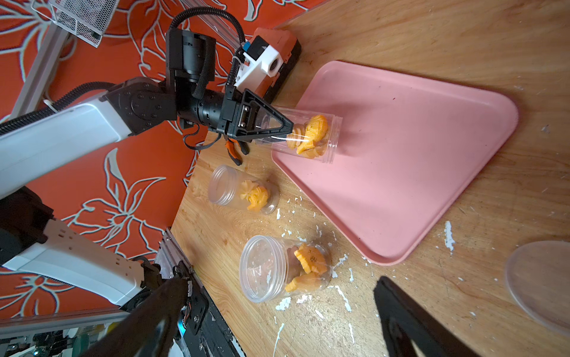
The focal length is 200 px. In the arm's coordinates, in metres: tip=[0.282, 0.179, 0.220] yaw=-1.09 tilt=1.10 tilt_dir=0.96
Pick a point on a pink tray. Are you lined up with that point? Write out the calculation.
Pink tray: pixel (401, 154)
Where the gripper would land if lowered straight down: (399, 282)
Offset right in the picture ≈ 0.037 m
Offset up in the picture ≈ 0.143 m
Picture right, in the arm's axes = (cos(yaw), sin(yaw)) = (cos(-1.09), sin(-1.09)) = (0.462, -0.887)
Picture up, in the arm's axes = (-sin(yaw), cos(yaw)) = (0.887, 0.462)
Move = offset right × picture right + offset up × picture up = 0.037 × (0.462, -0.887) + 0.143 × (0.887, 0.462) = (0.144, 0.033) m
New position = tip + move = (0.282, 0.179) + (0.144, 0.033) = (0.426, 0.212) m
Distance to move = √(0.144² + 0.033²) = 0.148 m
Lined up (within 0.02 m)? 0.148 ≥ 0.02, so no
